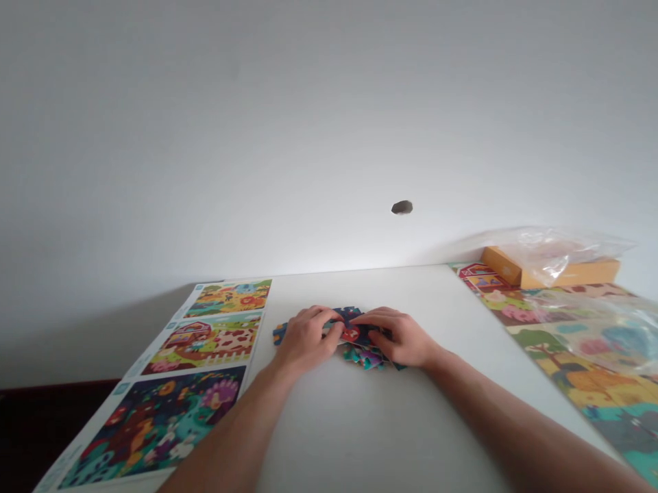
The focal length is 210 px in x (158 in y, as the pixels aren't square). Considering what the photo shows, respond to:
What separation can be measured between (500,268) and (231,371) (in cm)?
58.0

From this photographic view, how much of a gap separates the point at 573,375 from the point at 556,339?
67mm

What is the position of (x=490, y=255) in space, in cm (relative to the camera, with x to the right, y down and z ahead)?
(39.6, 2.9, 47.6)

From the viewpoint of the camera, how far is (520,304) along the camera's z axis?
37.5 cm

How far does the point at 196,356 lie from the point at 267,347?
11.2 cm

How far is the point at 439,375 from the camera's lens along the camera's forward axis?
25.8cm

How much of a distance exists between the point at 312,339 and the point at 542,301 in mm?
427

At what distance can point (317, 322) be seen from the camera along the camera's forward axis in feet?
1.070

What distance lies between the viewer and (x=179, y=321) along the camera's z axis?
45.1 cm

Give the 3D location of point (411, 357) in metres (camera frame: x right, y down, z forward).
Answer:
(0.110, 0.193, 0.274)

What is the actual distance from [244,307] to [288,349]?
0.654ft

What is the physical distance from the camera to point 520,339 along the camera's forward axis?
314mm

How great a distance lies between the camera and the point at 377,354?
317 mm

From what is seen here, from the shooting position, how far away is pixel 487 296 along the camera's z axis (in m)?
0.405

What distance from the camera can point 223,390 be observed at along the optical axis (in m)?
0.319

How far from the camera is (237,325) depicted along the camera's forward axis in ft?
1.389

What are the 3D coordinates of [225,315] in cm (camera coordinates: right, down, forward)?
(-19.7, 17.7, 45.2)

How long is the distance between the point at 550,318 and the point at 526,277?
0.099m
